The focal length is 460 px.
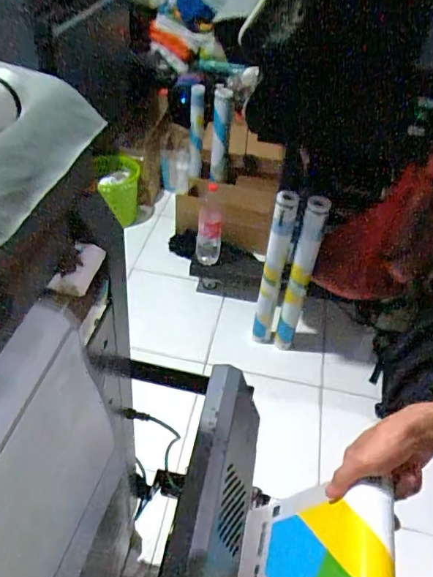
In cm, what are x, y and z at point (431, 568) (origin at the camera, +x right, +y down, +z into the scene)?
(55.4, 72.1, 118.9)

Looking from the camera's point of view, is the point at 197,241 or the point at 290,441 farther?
the point at 197,241

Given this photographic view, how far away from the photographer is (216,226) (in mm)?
1582

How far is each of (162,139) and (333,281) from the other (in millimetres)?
986

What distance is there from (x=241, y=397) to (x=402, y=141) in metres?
0.891

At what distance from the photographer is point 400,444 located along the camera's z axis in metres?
0.491

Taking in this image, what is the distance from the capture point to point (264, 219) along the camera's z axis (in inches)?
66.39

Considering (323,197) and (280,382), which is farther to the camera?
(280,382)

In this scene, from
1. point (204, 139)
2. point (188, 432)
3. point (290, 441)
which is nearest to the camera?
point (188, 432)

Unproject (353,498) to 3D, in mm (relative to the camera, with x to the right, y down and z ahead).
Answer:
(151, 232, 510)

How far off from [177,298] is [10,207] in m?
1.490

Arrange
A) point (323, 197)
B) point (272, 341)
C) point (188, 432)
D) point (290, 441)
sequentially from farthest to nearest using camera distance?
point (272, 341) → point (290, 441) → point (323, 197) → point (188, 432)

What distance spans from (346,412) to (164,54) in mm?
1531

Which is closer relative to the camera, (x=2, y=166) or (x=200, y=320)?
(x=2, y=166)

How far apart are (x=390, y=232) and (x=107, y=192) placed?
1.044 m

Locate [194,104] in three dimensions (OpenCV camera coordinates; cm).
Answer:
(-7.9, -65.3, 164.0)

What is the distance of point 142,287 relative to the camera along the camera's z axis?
176.8 centimetres

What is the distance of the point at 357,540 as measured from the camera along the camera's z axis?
1.573 feet

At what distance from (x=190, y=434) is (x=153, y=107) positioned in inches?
55.50

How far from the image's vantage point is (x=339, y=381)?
1.525 meters

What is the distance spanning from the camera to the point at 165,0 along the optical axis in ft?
5.235

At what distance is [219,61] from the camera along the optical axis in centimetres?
195.8

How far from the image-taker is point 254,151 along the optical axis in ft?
6.392
